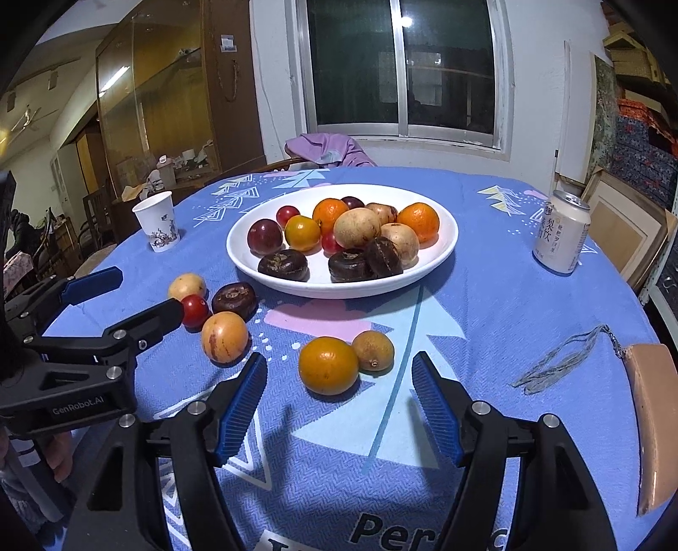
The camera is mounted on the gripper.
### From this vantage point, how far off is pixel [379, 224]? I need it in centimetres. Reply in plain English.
That's 22.6 centimetres.

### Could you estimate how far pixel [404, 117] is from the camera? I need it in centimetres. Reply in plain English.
That's 115.4 centimetres.

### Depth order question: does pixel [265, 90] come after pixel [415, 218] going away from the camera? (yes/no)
Yes.

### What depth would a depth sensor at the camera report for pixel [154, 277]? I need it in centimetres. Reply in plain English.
It's about 28.6 centimetres away.

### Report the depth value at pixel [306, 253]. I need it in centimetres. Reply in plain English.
Its depth is about 28.0 centimetres.

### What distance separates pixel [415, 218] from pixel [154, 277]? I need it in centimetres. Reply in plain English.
Around 33.2 centimetres.

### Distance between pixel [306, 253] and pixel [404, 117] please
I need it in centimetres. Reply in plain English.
~130.3 centimetres

